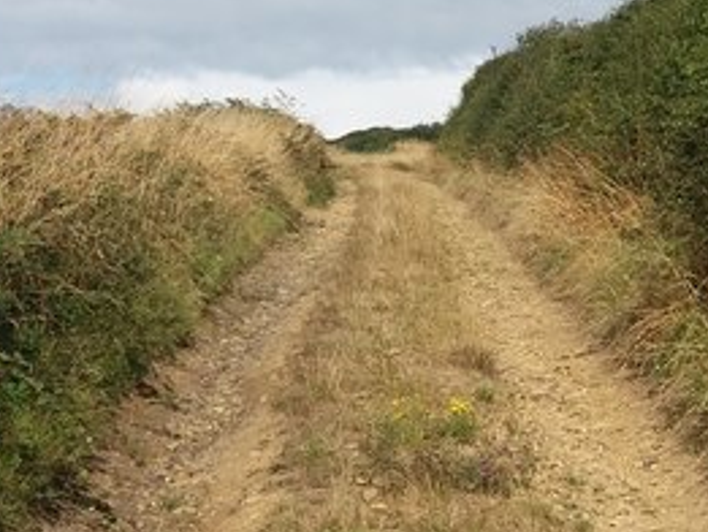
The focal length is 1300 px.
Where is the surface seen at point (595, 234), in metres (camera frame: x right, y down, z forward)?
(2.60, -0.34, 13.88)

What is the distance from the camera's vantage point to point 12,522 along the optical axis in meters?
6.94

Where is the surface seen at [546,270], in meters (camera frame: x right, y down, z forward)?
(2.19, 0.05, 14.70)

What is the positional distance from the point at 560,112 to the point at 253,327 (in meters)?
10.0

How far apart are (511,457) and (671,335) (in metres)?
2.36

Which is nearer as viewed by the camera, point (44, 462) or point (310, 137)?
point (44, 462)

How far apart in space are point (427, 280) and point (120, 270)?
454cm

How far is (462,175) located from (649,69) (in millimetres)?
15531

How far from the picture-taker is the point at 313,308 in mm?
13675

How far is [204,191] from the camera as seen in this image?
56.4ft

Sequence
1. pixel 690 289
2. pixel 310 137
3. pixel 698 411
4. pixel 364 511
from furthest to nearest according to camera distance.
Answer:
pixel 310 137 → pixel 690 289 → pixel 698 411 → pixel 364 511

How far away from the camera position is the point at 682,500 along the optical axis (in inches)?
287

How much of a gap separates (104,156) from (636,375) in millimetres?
5419

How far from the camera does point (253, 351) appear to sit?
12.2 meters

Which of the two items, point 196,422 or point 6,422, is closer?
point 6,422

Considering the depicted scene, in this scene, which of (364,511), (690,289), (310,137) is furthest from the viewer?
(310,137)

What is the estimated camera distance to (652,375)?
372 inches

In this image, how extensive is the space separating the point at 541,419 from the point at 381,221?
1200 centimetres

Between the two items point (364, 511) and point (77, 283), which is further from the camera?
point (77, 283)

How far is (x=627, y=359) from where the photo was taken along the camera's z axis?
33.1 feet

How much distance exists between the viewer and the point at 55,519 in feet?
24.2

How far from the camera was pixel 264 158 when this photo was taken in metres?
24.5

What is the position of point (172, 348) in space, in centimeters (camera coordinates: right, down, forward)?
(-151, 69, 1127)
